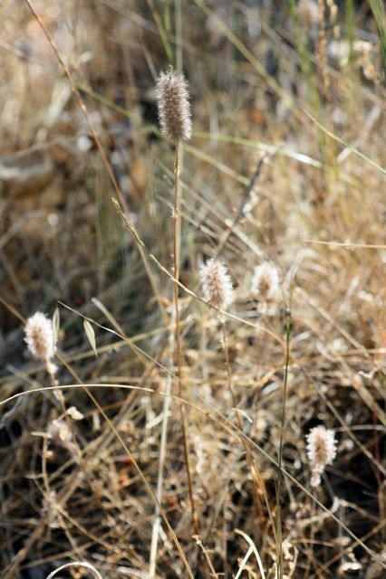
Edge to edge, the seed pod near (174,106) spans 0.6 inches.
In real life, the thin stalk near (178,332) is about 8.1 inches long.
The longest measurement of the seed pod near (174,106) is around 1.5 inches.
